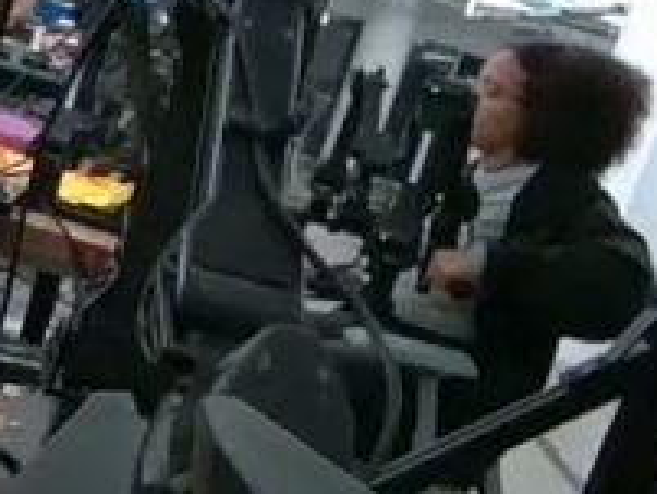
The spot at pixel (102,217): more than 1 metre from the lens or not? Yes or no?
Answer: yes
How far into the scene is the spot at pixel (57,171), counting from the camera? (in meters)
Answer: The distance between the lens and the spot at pixel (57,171) is 1.82 metres.
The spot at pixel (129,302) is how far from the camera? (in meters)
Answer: The distance from the camera to the spot at pixel (129,302) is 0.68 metres.
